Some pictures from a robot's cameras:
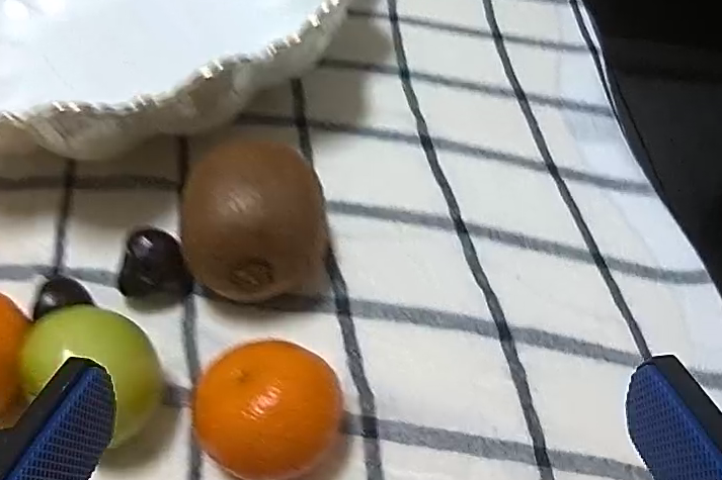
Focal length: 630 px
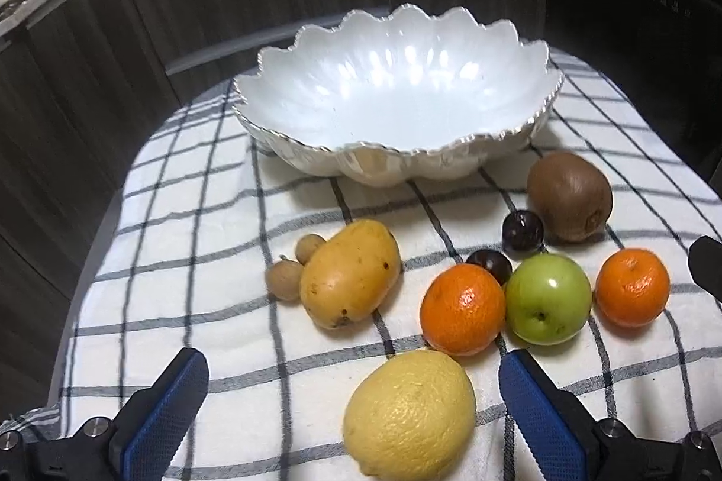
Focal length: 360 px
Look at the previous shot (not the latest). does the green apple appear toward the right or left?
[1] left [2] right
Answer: 1
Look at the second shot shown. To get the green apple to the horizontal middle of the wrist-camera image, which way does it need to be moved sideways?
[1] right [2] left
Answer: 2
